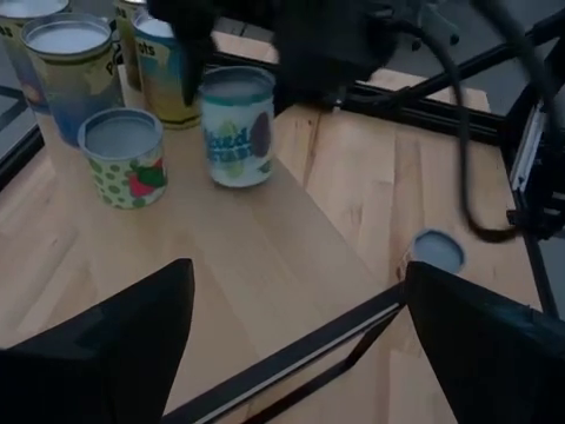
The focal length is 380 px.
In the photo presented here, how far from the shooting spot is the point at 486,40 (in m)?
3.141

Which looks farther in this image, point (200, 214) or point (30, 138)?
point (30, 138)

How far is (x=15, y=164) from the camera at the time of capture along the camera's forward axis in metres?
0.507

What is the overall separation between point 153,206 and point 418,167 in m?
0.464

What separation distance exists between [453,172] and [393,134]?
0.121 meters

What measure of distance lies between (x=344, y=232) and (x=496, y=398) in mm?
451

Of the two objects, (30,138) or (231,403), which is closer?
(231,403)

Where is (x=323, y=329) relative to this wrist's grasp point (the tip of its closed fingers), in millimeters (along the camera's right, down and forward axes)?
(18, 52, 127)

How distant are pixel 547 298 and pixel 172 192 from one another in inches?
19.29

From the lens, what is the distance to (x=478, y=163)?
667 mm

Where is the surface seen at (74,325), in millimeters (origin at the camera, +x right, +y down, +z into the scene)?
(-36, 20, 65)

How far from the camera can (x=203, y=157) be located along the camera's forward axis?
14.52 inches

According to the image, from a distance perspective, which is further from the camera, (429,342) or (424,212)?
(424,212)

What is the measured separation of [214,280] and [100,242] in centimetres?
9.4

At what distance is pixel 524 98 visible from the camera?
649 mm

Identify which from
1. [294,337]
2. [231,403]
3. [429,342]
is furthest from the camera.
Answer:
[294,337]

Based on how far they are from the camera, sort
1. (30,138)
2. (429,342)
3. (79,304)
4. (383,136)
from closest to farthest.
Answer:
(429,342) → (79,304) → (30,138) → (383,136)

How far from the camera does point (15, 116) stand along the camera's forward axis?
5.946 feet

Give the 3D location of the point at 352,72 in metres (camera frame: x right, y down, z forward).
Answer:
(0.042, -0.083, 0.229)

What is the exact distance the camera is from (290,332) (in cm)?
26.4

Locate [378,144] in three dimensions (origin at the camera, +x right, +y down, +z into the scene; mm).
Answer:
(164, -116, 660)

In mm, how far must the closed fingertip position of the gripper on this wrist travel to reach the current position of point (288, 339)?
166

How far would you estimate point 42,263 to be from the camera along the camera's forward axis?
1.413ft

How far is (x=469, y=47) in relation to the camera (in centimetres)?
302.5

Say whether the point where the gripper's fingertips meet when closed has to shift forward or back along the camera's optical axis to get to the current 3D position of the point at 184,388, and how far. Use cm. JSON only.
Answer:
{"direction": "forward", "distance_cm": 12.0}

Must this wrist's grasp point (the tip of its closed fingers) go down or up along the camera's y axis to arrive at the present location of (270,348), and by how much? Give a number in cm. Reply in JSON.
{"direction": "down", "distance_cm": 7.1}

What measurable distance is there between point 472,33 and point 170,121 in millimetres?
3559
